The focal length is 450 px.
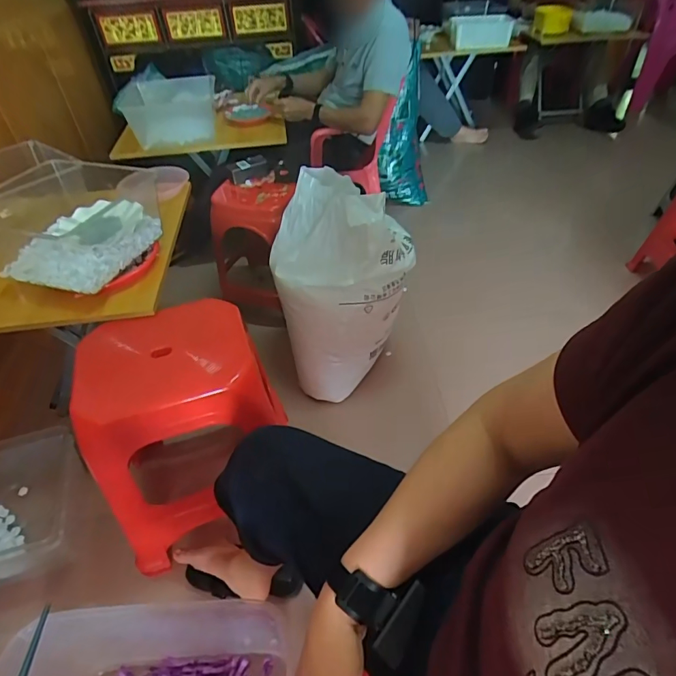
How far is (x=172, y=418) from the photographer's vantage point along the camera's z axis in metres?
0.776

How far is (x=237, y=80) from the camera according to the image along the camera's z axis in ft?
8.351

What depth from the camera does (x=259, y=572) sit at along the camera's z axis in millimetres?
863

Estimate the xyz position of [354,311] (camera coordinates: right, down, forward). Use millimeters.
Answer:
(42, -70, 1159)

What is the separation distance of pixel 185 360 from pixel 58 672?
633mm

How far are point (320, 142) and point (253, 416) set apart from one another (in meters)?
1.285

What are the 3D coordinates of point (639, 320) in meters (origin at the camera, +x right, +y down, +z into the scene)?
(0.167, -0.010, 0.248)

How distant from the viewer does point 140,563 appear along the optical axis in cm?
97.0

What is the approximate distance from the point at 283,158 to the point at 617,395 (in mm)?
1518

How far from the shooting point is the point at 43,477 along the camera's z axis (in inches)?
43.82

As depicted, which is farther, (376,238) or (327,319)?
(327,319)

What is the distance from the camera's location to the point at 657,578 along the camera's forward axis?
189 mm

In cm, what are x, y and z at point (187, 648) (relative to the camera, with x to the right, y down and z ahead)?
(-29.6, 60.9, 87.7)

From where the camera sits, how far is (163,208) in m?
1.401

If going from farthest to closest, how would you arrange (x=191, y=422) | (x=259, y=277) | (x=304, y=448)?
(x=259, y=277), (x=191, y=422), (x=304, y=448)

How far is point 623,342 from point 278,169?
4.647ft

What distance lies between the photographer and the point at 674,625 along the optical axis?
0.178 m

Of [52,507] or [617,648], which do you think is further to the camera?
[52,507]

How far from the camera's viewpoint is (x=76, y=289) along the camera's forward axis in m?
0.901

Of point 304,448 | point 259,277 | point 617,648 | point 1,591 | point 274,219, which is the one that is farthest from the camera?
point 259,277

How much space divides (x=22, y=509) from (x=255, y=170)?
118.1cm

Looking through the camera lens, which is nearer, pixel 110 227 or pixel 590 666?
pixel 590 666

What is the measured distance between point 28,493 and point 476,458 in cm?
118.4
